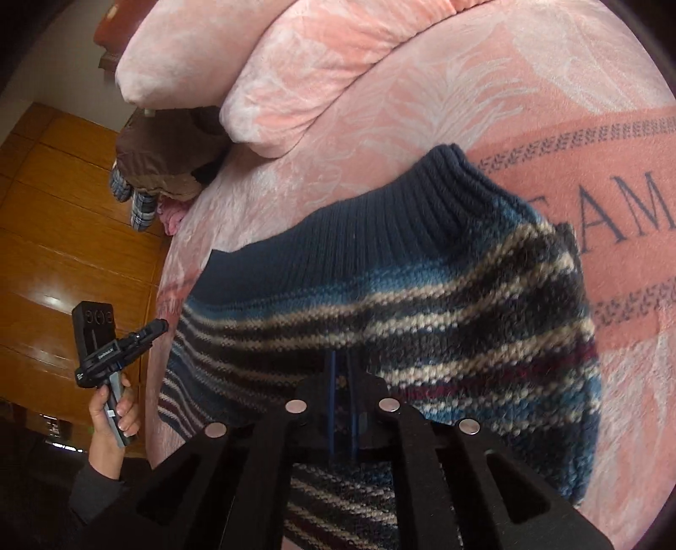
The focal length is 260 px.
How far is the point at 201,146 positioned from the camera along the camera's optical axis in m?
0.521

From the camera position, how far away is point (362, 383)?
95 millimetres

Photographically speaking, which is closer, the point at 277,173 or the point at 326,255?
the point at 326,255

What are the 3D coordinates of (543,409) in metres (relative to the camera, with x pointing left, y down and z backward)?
(-0.086, 0.051, -0.075)

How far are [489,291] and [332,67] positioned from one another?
314 millimetres

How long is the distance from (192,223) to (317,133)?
480 millimetres

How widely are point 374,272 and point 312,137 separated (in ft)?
0.814

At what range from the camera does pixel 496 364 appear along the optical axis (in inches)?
3.70

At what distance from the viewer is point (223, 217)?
1.396 feet

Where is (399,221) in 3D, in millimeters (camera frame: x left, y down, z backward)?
(-40, -42, -161)

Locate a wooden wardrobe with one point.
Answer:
(64, 233)

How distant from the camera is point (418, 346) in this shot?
12.1cm

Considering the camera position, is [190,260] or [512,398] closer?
[512,398]

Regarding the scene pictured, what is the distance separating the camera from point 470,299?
0.113 metres

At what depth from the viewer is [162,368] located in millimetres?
502

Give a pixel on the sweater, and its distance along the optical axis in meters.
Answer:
[423,275], 0.136 meters

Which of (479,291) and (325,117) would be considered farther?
(325,117)

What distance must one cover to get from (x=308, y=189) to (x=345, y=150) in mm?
59

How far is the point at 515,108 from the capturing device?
0.408ft
